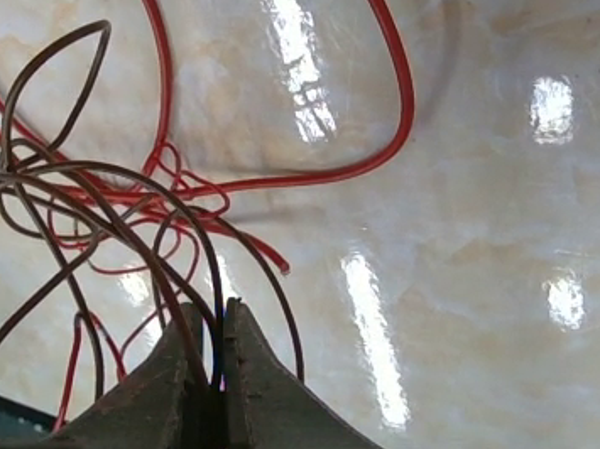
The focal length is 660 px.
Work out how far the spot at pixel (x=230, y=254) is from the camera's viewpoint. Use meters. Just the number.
0.247

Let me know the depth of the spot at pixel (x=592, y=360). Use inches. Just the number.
7.9

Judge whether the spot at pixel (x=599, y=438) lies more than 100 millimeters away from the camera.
Yes.

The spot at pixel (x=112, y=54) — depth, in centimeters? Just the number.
21.5

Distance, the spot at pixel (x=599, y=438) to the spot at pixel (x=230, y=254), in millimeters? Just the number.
136

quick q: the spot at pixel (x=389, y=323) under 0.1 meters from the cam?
No.

